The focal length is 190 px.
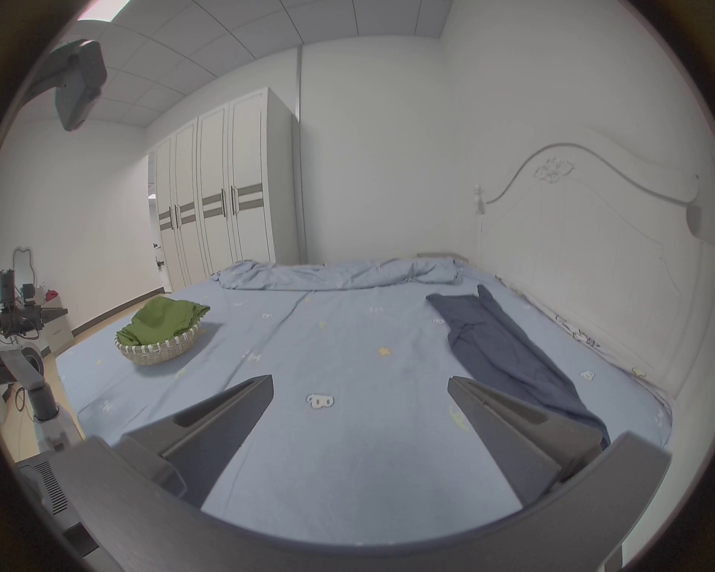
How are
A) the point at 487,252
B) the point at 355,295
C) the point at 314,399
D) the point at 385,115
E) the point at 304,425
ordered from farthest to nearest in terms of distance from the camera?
the point at 385,115
the point at 487,252
the point at 355,295
the point at 314,399
the point at 304,425

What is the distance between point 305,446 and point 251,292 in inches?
33.04

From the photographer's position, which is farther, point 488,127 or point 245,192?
point 245,192

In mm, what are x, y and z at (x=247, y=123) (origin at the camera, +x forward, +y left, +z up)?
(1131, 887, 1315)

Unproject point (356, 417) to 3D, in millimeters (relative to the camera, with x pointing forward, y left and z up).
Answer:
(280, 0, -216)

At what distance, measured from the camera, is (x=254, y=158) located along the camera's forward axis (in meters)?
1.236

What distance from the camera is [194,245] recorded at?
1.527 meters

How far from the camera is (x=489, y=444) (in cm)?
5.2

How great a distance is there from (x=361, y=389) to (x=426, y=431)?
142 mm

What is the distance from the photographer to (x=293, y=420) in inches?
10.68

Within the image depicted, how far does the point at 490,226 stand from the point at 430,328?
0.930 m

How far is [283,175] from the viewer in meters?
1.519

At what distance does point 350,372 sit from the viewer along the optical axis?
0.386 meters

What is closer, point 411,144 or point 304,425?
point 304,425

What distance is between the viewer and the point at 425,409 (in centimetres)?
28.3

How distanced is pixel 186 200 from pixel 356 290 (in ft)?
6.278

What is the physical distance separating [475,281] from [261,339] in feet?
3.348

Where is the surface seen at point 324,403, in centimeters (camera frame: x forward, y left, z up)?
(30.8, 5.8, -20.9)

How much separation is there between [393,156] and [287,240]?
4.140ft

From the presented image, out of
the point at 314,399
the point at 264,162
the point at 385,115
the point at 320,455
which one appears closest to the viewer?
the point at 320,455

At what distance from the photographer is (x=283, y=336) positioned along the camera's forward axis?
52.3 centimetres

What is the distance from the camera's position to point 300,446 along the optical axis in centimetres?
22.6

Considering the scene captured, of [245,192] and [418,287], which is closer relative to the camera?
[418,287]
